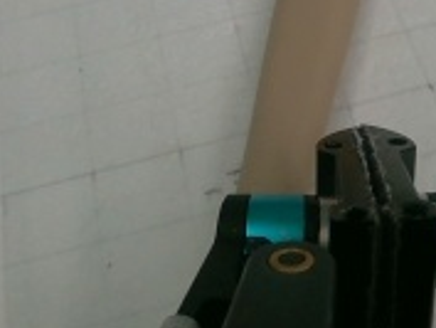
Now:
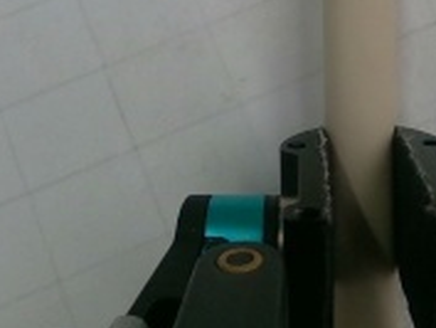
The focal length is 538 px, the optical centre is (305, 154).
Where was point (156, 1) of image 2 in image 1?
[68, 289]
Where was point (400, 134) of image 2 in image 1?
on the gripper
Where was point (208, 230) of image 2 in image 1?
on the gripper
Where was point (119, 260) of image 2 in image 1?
out of view
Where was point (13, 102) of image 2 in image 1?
out of view
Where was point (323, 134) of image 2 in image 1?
on the gripper
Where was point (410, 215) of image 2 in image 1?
on the gripper
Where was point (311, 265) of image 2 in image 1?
on the gripper
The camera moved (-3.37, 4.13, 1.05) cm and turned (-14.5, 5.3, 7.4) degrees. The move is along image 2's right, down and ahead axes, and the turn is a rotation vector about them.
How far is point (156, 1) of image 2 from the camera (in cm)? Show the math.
Match in image 1: (68, 289)
Lens distortion: small
Corrected for the turn = (68, 289) rotated by (14.5, -5.3, -7.4) degrees = (27, 186)
Parallax in y = 186 - 1 = 185 px
Pixels from centre = 186 - 154 = 32 px
Depth = (focal length × move down - pixels from centre × move ahead) / parallax = (538 × 4.13 - 32 × 1.05) / 185 = (2221.94 - 33.6) / 185 = 2188.34 / 185 = 11.8 cm
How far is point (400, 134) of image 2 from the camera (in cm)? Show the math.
Match in image 1: it moves with the camera, so can't triangulate
Estimated depth ≈ 9.2 cm
